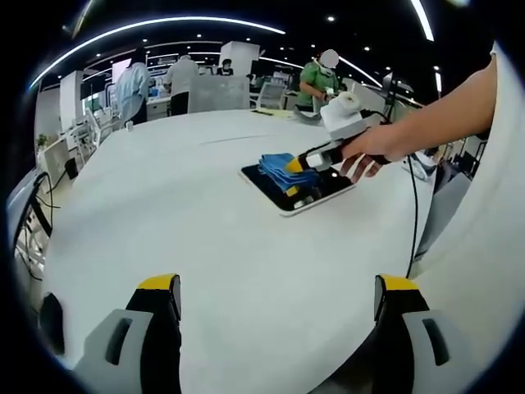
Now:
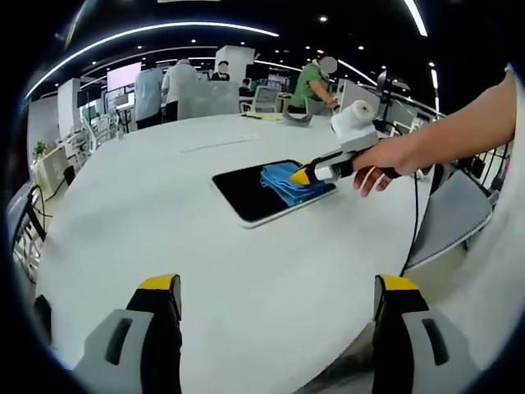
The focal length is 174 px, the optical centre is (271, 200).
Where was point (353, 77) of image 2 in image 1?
[358, 77]
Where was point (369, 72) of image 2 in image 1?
[373, 73]
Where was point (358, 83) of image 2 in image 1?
[362, 83]
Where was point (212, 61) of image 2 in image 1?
[217, 56]
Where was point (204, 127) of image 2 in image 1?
[218, 121]
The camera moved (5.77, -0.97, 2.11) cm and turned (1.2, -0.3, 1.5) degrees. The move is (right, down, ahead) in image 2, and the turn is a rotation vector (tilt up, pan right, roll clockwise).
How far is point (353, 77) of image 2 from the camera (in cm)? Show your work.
In image 1: (358, 77)
Lens distortion: too large to triangulate
Estimated depth ≈ 452.9 cm
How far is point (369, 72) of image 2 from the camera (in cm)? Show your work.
In image 1: (373, 73)
Lens distortion: too large to triangulate
Estimated depth ≈ 408.9 cm
